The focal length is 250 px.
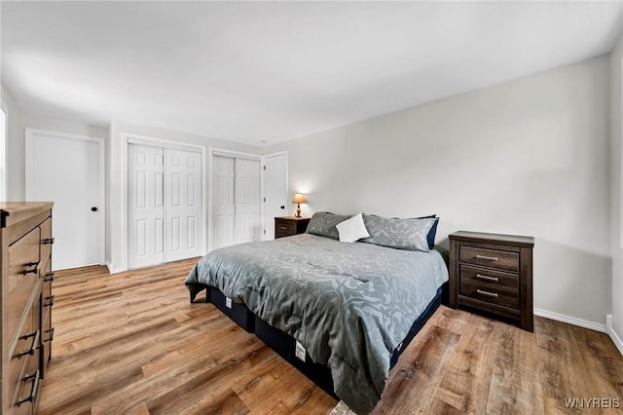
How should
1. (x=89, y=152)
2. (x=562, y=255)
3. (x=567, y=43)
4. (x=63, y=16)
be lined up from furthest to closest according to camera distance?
(x=89, y=152), (x=562, y=255), (x=567, y=43), (x=63, y=16)

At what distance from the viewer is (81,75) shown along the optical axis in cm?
224

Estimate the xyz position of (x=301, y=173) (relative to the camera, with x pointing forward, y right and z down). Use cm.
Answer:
(452, -19, -62)

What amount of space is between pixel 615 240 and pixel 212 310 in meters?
3.41

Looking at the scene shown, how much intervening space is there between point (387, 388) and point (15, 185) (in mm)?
4547

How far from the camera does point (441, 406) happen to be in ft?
4.29

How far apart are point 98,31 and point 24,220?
1.51m

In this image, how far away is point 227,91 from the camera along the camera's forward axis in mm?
2602

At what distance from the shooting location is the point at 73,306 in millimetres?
2443

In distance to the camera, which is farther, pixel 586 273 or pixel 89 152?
pixel 89 152

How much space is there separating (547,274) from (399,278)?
5.41 ft

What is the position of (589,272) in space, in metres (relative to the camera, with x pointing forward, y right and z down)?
(2.08, 2.35, 0.55)

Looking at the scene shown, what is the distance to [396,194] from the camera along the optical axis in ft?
10.6

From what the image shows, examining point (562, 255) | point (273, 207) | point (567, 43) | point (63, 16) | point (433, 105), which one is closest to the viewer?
point (63, 16)

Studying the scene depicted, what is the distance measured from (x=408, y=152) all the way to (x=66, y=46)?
10.9 ft

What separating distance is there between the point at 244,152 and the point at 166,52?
3.06 metres

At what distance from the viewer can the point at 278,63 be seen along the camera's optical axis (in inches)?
81.9

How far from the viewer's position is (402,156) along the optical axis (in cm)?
317

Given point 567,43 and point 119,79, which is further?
point 119,79

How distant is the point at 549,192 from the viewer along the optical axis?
7.26 feet

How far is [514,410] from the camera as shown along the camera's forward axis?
1.28 metres

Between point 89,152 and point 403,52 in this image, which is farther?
point 89,152

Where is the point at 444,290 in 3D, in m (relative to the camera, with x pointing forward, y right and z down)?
(2.56, 1.39, 0.87)
